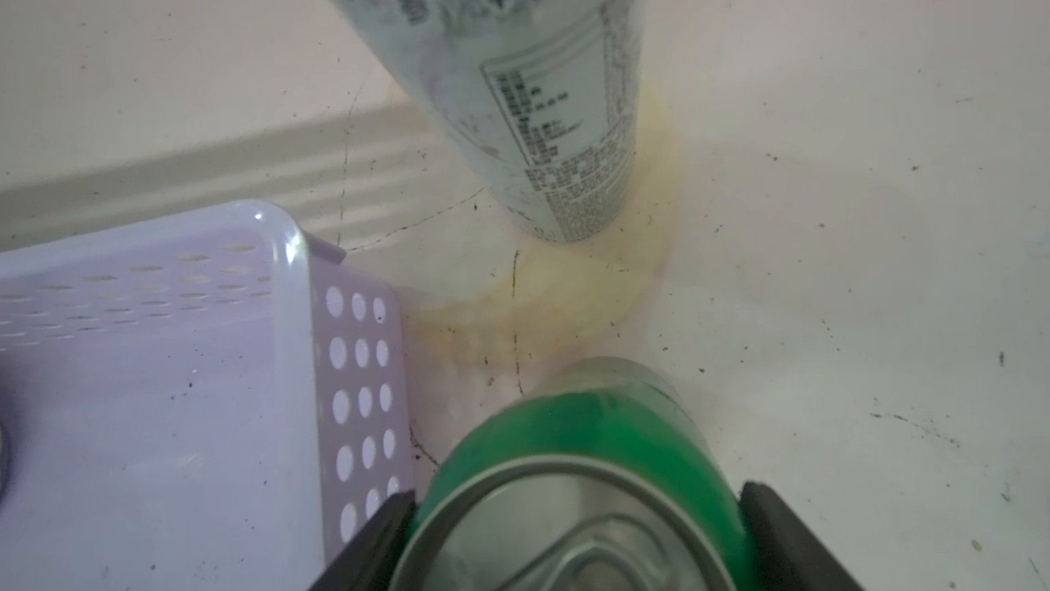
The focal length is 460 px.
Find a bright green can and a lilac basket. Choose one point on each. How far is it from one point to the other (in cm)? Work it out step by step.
Bright green can: at (579, 561), depth: about 7.0 cm
Lilac basket: at (180, 355), depth: about 20.2 cm
Gap in the image plane: about 17.4 cm
Depth gap = 20.2 - 7.0 = 13.2 cm
Total distance = sqrt(gap in the image plane^2 + depth gap^2) = sqrt(17.4^2 + 13.2^2) = 21.8 cm
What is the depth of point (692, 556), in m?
0.07
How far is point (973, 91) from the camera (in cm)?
19.4
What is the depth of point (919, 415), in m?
0.17
